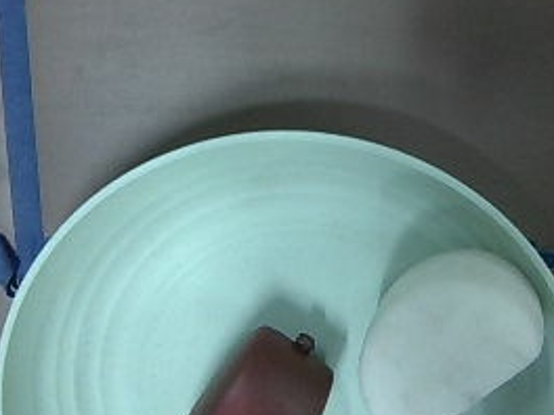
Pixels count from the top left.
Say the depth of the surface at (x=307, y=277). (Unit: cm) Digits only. 34.7
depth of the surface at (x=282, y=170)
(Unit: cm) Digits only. 33.2
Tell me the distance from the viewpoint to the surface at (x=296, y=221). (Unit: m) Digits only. 0.341
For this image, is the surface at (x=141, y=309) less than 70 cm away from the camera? yes
